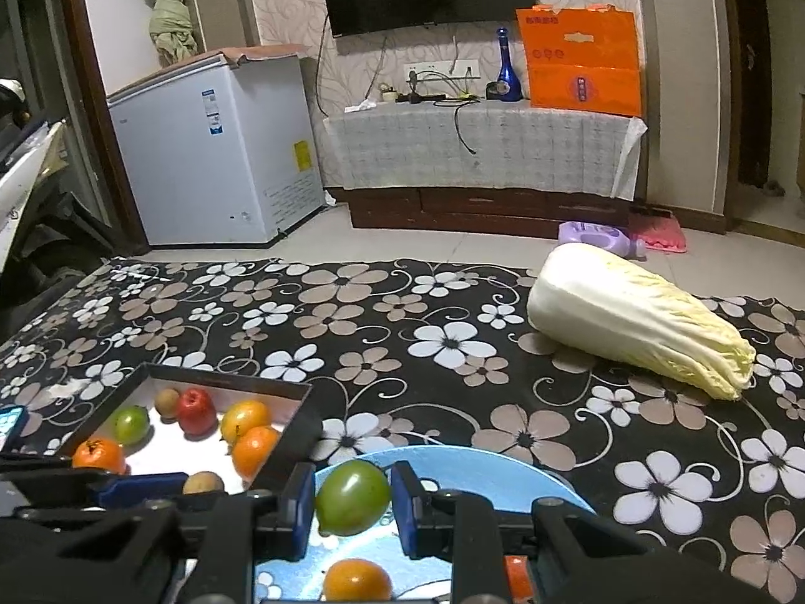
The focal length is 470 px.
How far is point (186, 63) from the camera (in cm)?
153.4
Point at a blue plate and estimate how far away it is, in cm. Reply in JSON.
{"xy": [503, 479], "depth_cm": 24.5}
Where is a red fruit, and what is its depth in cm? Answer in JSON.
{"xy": [194, 412], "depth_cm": 34.2}
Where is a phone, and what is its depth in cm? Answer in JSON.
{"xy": [0, 428], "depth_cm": 39.3}
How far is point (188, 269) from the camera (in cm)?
66.4
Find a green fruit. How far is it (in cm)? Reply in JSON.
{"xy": [354, 496], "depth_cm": 13.2}
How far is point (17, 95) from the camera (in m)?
0.914
